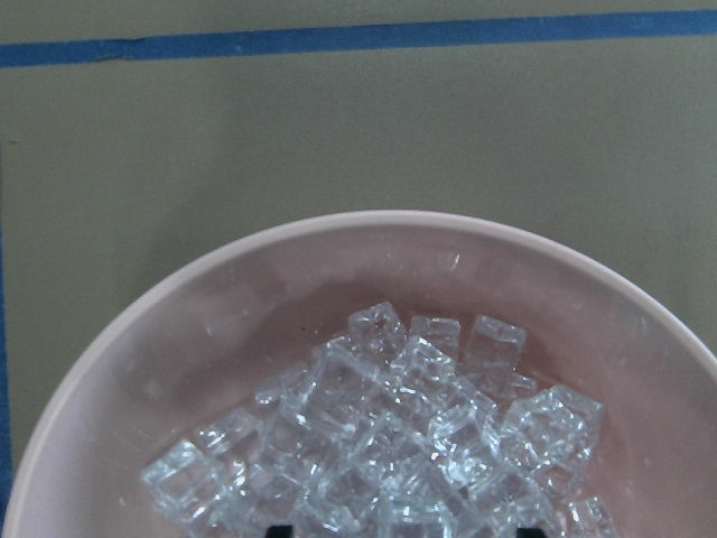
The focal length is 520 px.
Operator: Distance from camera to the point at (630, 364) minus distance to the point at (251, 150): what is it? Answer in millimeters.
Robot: -74mm
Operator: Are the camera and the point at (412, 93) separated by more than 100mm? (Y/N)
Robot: Y
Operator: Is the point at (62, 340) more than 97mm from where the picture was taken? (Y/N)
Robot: Y
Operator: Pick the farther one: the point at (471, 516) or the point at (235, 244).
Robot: the point at (471, 516)
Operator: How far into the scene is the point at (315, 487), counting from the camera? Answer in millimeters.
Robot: 175mm
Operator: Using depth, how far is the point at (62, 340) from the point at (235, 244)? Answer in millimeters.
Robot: 151mm
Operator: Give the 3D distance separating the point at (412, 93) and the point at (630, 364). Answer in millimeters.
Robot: 136mm
